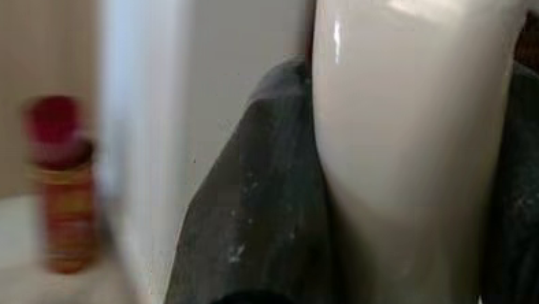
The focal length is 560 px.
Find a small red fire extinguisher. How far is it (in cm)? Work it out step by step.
Location: (60, 151)
Edge pixels: (36, 187), (92, 180)
Size in pixels = sqrt((92 - 36)^2 + (187 - 180)^2) = 56 px
True size ≈ 8.5 cm
Depth = focal length * true size / size in pixels = 560 * 8.5 / 56 = 85.0 cm
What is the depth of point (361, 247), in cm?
6.4
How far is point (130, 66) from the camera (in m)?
0.778
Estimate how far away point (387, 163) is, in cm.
5.9
